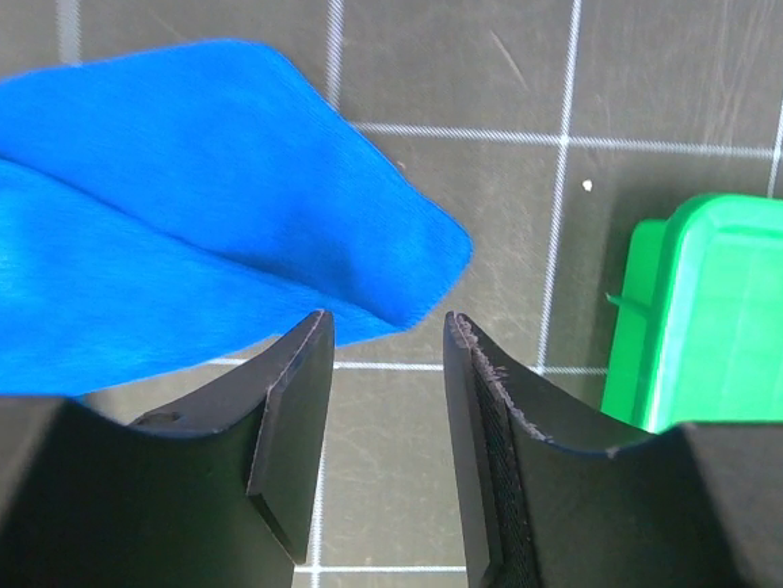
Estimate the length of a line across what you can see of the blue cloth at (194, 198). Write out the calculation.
Real size ≈ 12.6 cm
Edges: (168, 49), (222, 352)
Apparent size = sqrt((222 - 168)^2 + (352 - 49)^2) = 308 px
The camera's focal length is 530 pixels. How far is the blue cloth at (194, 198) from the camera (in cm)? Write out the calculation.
Distance = focal length * real size / apparent size = 530 * 12.6 / 308 = 21.7 cm
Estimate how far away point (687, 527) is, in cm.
3.4
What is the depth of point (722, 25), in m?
0.236
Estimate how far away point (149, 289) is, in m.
0.223
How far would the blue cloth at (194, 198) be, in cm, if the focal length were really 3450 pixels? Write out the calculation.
Distance = focal length * real size / apparent size = 3450 * 12.6 / 308 = 141.1 cm
